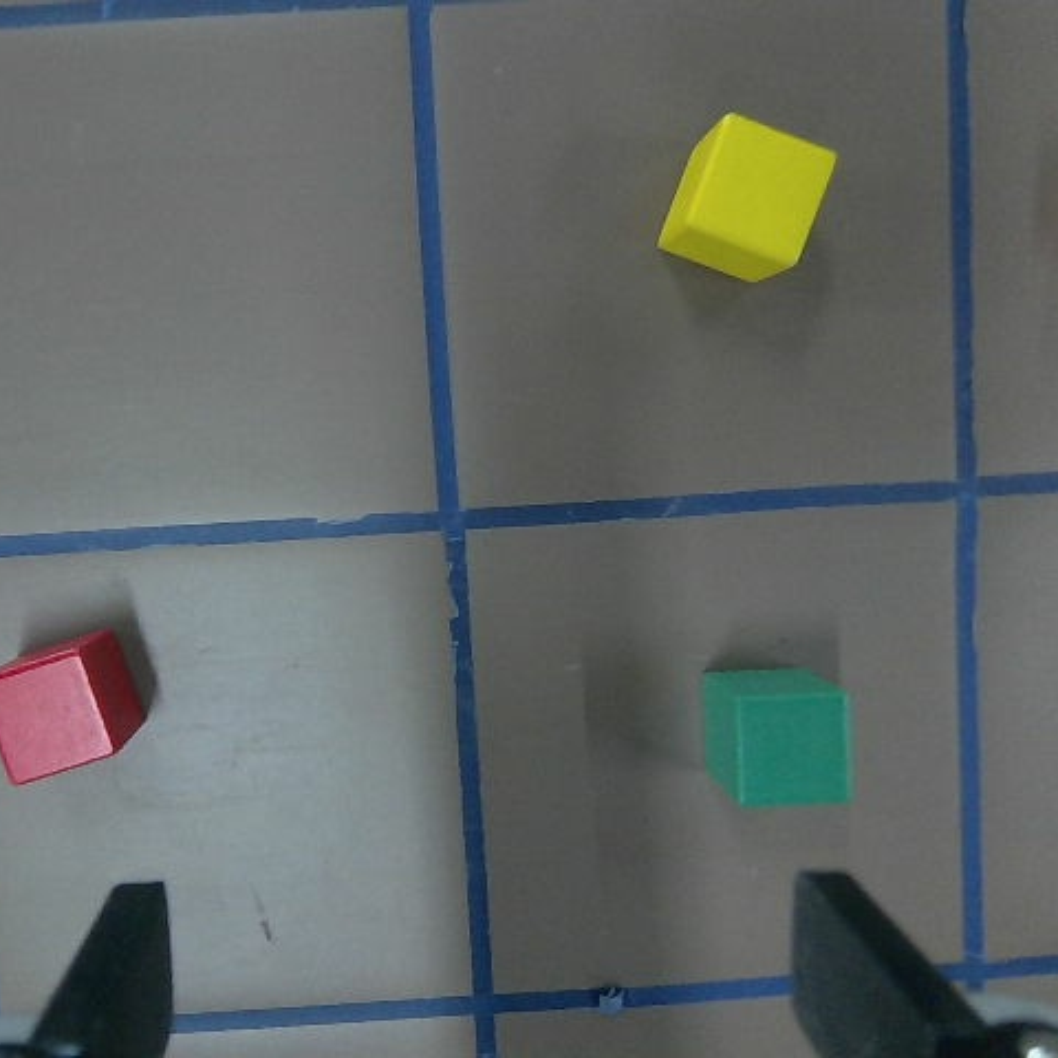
The real-world width of the green cube @ (776, 721) is close to 6.3 cm.
